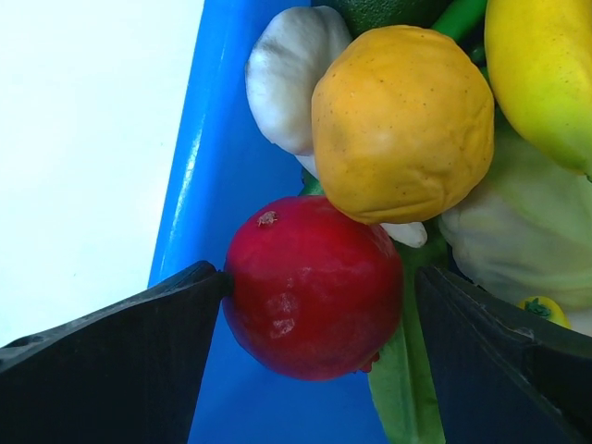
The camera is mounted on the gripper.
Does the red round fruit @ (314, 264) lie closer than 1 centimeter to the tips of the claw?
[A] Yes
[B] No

B

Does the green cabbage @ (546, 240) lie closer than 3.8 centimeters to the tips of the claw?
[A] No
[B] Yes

A

